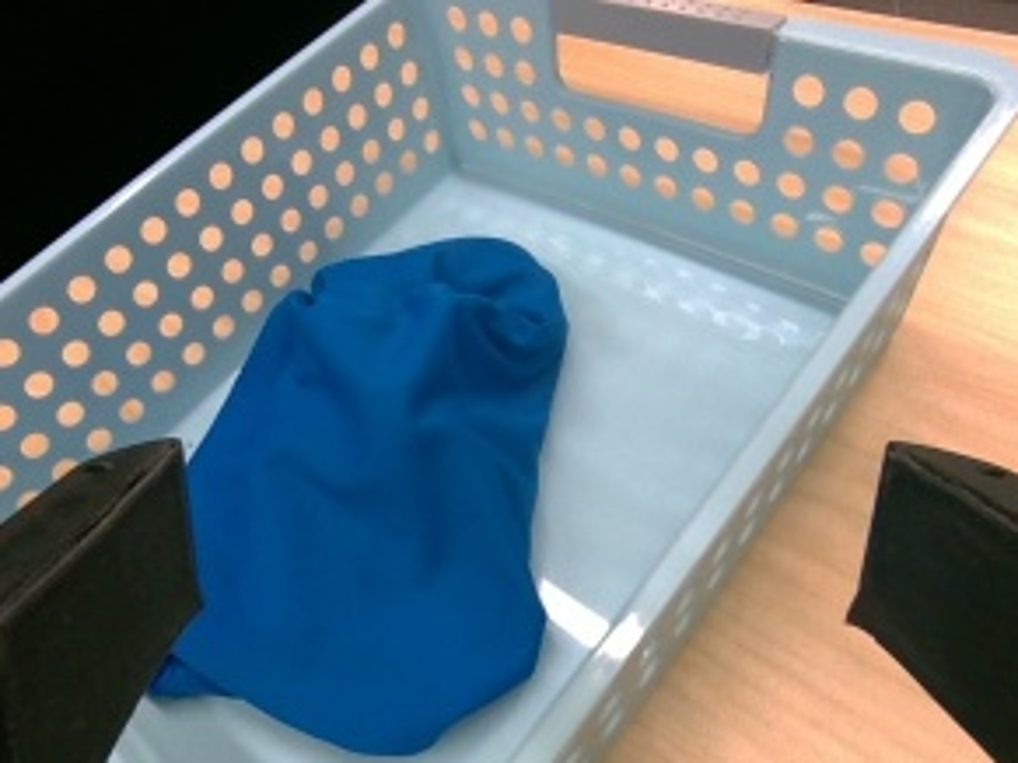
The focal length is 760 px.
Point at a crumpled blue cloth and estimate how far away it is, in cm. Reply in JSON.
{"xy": [397, 488], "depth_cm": 19.8}
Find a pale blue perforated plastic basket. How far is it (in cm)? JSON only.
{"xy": [834, 211], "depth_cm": 23.2}
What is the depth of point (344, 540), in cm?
20.5
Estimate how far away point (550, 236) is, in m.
0.301
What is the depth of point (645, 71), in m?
0.351
